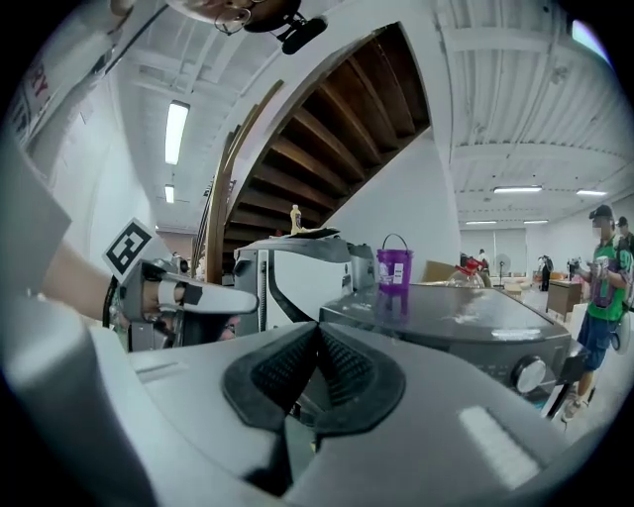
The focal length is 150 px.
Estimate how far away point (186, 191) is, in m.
3.00
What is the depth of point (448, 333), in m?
0.20
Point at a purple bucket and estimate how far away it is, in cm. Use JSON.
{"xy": [394, 262], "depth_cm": 58.2}
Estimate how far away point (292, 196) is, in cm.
155.2
